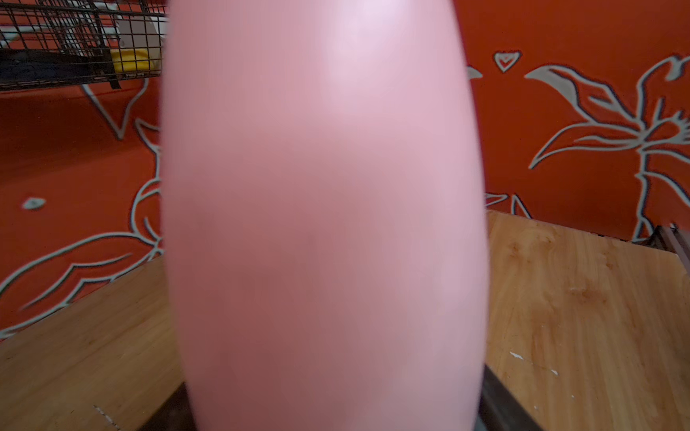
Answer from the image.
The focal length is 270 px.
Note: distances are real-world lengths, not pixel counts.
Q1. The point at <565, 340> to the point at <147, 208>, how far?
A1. 0.621 m.

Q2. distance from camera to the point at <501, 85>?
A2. 0.487 m.

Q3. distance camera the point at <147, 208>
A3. 0.462 m.

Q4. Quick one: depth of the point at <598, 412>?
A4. 0.237 m.

